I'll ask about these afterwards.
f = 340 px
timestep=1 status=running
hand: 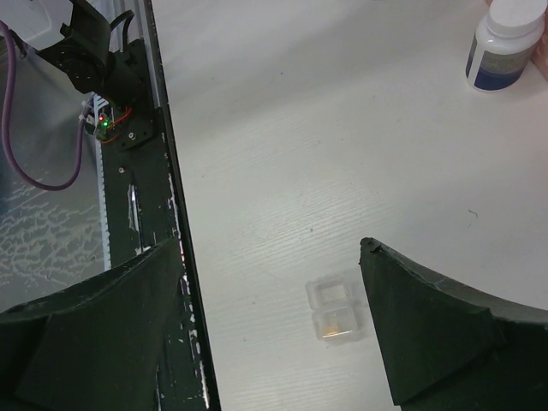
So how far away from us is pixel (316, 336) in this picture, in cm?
Maybe 33.9 centimeters.
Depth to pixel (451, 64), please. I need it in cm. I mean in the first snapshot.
That's 36.1 centimeters.
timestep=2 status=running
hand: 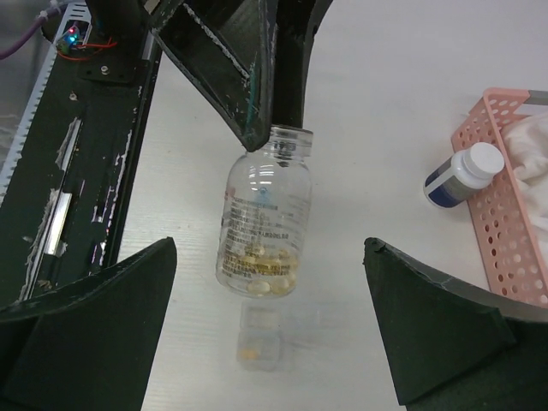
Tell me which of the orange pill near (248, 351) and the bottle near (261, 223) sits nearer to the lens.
The bottle, I think.
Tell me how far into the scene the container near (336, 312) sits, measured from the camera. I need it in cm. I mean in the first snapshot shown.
The container near (336, 312) sits about 33.8 centimeters away.
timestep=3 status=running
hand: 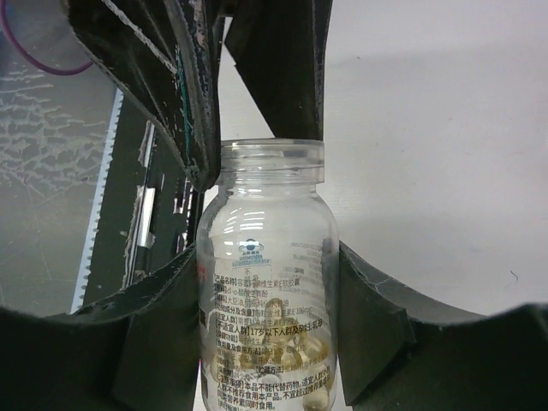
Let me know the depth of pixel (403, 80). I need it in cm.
37.5 centimeters from the camera.
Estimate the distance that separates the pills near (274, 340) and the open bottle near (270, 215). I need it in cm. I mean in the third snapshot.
approx 3.6 centimeters
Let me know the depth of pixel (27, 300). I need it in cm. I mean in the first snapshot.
It's roughly 49.3 centimeters from the lens.
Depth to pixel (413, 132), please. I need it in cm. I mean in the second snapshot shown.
Roughly 46.5 centimeters from the viewpoint.
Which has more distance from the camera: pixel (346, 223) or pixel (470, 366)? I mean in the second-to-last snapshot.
Pixel (346, 223) is further.
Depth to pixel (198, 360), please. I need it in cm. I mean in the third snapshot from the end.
Close to 37.5 centimeters.
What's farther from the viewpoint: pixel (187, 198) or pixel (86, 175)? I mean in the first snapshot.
Pixel (86, 175) is the more distant one.
